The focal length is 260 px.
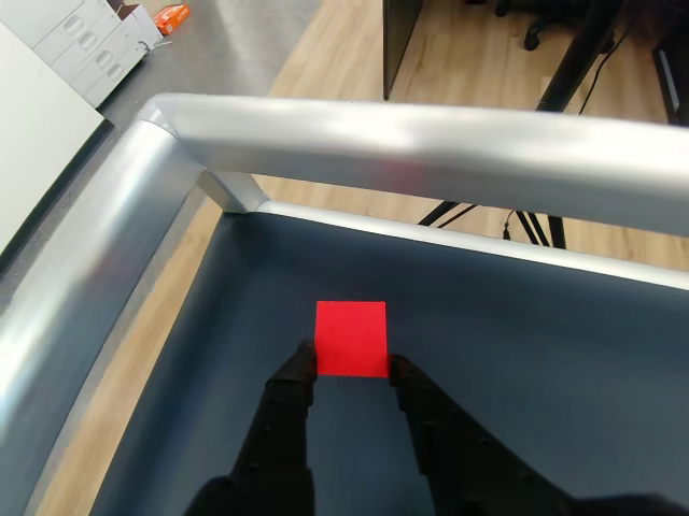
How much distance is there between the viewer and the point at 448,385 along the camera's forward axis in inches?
7.28

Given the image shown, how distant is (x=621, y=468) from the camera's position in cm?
15.8

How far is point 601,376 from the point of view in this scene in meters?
0.173

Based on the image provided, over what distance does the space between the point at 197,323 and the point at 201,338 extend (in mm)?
14

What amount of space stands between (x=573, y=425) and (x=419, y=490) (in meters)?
0.108

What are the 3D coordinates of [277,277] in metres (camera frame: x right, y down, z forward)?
(-0.052, 0.018, 0.229)

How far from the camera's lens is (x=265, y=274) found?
23.2cm

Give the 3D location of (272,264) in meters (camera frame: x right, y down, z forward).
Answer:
(-0.056, 0.006, 0.234)

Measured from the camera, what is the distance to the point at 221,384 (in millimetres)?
208

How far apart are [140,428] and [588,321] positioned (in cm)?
34.3

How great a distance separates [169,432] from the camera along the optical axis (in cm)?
20.3

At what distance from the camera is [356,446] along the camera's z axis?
179mm

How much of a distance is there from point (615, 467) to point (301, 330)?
0.720 feet

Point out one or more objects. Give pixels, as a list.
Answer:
- red cube [351,337]

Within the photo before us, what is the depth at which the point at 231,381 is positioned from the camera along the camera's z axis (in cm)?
20.8
